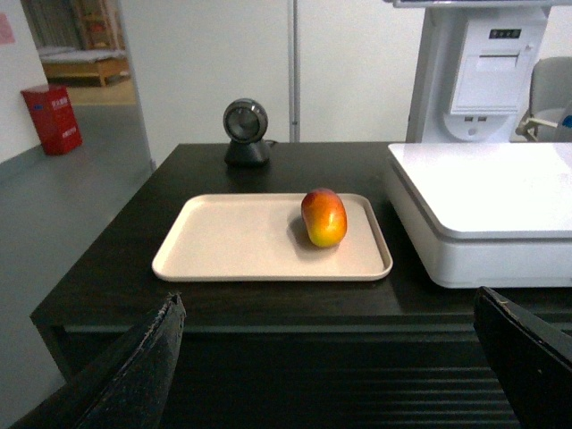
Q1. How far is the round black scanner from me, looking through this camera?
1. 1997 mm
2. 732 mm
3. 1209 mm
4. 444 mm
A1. 2

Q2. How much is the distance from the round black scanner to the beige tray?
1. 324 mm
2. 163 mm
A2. 1

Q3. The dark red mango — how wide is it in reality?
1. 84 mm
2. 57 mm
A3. 2

